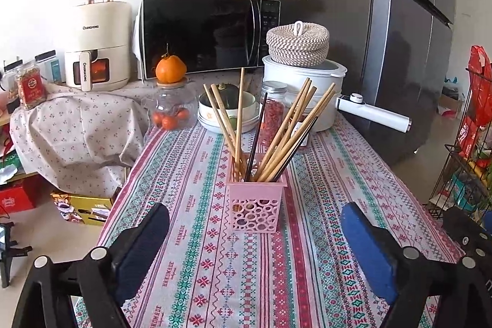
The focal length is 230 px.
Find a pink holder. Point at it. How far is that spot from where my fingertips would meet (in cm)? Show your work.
Where the fingertips would meet: at (255, 204), depth ≈ 13.1 cm
Pink holder: at (255, 207), depth ≈ 30.5 cm
Ahead = object depth − fingertip depth = 30.5 − 13.1 = 17.4 cm
Right of the fingertips ≈ 0.0 cm
Down from the fingertips ≈ 5.0 cm
Total distance = √(ahead² + right² + down²) = √(17.4² + 0.0² + 5.0²) = 18.1 cm
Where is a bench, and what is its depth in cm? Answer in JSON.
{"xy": [257, 293], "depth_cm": 24.3}
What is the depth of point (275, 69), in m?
0.558
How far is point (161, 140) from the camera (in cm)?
54.5
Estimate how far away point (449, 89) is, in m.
1.787
